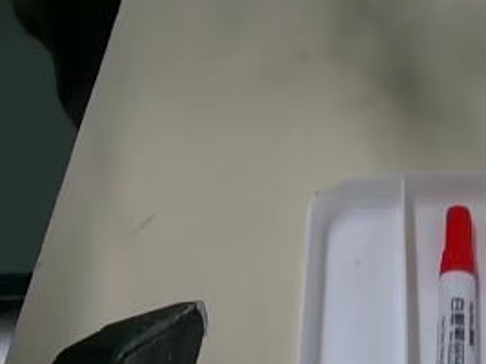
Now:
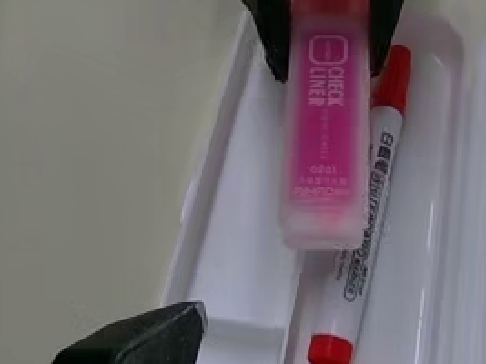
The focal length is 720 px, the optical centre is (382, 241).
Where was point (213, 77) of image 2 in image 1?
[293, 286]
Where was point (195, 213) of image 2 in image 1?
out of view
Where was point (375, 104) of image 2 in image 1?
[441, 272]
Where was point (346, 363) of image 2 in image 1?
out of view
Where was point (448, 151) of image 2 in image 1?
out of view
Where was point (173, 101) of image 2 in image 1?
[261, 319]
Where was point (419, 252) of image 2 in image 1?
out of view
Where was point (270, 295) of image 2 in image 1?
out of view
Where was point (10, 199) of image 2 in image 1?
out of view
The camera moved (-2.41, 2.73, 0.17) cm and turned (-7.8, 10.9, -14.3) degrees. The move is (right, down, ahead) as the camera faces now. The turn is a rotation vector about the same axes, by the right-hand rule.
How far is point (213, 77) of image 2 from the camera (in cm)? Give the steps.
Same point in image 1: (293, 286)
Lens distortion: small
With the camera's turn undone = (293, 286) rotated by (7.8, -10.9, 14.3) degrees = (153, 146)
Shift in y = 146 - 77 = 69 px
Pixels from centre = 146 - 241 = -95 px
Depth = (focal length · move down - pixels from centre · move ahead) / shift = (720 · 2.73 - (-95) · 0.17) / 69 = (1965.6 - (-16.15)) / 69 = 1981.75 / 69 = 28.7 cm
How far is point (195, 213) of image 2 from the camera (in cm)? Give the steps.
Same point in image 1: out of view, so can't triangulate
Depth by eye ≈ 25.6 cm
